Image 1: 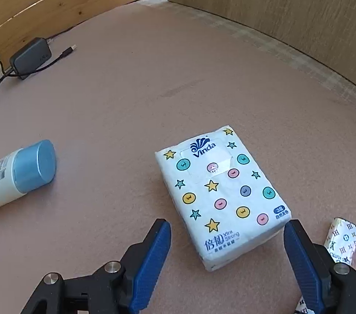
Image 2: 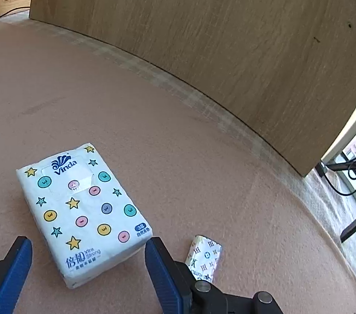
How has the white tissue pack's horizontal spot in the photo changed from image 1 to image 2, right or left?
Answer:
left
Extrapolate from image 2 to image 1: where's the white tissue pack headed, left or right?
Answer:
right
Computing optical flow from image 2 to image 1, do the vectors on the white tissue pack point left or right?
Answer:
right
